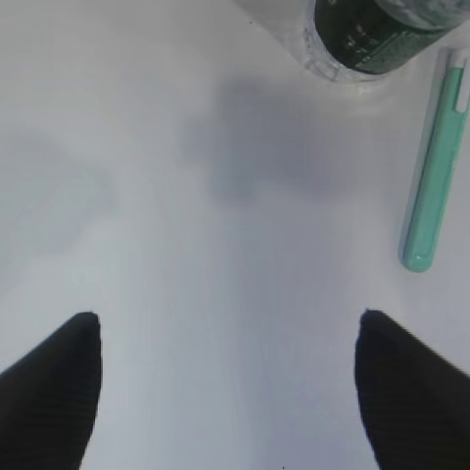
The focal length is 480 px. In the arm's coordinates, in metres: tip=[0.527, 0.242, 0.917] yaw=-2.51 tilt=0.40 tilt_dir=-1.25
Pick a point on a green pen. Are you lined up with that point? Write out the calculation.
Green pen: pixel (449, 124)
Going straight down, the gripper lands at: (192, 285)
Error right in the picture ≈ 0.141 m
Error up in the picture ≈ 0.090 m
Picture right, in the arm's axes = (cos(yaw), sin(yaw)) = (cos(-2.51), sin(-2.51)) = (-0.807, -0.590)
Picture up, in the arm's axes = (-sin(yaw), cos(yaw)) = (0.590, -0.807)
Move = error right × picture right + error up × picture up = 0.141 × (-0.807, -0.590) + 0.090 × (0.590, -0.807) = (-0.061, -0.156) m
Goal = tip + move = (0.527, 0.242) + (-0.061, -0.156) = (0.466, 0.086) m
Distance to move = √((-0.061)² + (-0.156)²) = 0.168 m
Lined up (within 0.02 m)? 0.168 ≥ 0.02, so no
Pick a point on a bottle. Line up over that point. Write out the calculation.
Bottle: pixel (360, 39)
Going straight down, the gripper lands at: (192, 285)
Error right in the picture ≈ 0.069 m
Error up in the picture ≈ 0.117 m
Picture right, in the arm's axes = (cos(yaw), sin(yaw)) = (cos(-2.51), sin(-2.51)) = (-0.807, -0.590)
Picture up, in the arm's axes = (-sin(yaw), cos(yaw)) = (0.590, -0.807)
Move = error right × picture right + error up × picture up = 0.069 × (-0.807, -0.590) + 0.117 × (0.590, -0.807) = (0.013, -0.135) m
Goal = tip + move = (0.527, 0.242) + (0.013, -0.135) = (0.540, 0.107) m
Distance to move = √(0.013² + (-0.135)²) = 0.136 m
Lined up before the move (within 0.02 m)? 0.136 ≥ 0.02, so no
